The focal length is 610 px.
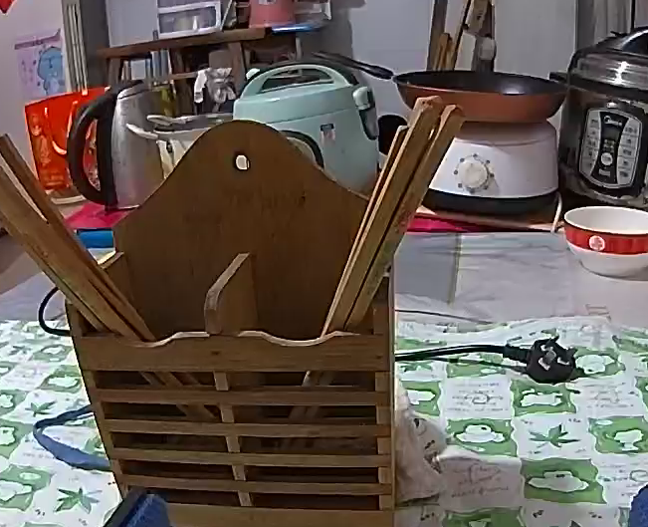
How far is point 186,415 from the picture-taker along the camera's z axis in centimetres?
27.2

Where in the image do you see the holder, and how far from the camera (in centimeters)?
[241, 384], 26.2 centimeters

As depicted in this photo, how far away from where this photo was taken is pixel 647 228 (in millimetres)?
623

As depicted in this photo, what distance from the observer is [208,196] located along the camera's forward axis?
0.971 feet

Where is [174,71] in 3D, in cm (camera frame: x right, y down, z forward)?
(-55.3, -70.2, 212.2)

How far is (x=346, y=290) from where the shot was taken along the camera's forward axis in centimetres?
23.6

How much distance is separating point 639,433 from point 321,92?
65.2cm

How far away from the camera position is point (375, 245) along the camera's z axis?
0.22 metres

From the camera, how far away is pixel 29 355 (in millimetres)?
524

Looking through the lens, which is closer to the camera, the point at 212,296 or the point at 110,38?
the point at 212,296

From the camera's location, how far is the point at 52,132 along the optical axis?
1.94m

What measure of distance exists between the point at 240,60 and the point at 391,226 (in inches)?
77.63

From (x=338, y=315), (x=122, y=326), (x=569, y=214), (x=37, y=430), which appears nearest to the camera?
(x=338, y=315)

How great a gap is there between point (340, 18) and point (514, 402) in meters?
2.18

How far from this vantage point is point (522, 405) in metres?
0.38

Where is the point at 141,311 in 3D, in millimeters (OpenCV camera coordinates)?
(-96, 24, 312)

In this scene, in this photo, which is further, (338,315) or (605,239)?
(605,239)

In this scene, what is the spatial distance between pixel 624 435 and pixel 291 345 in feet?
0.75
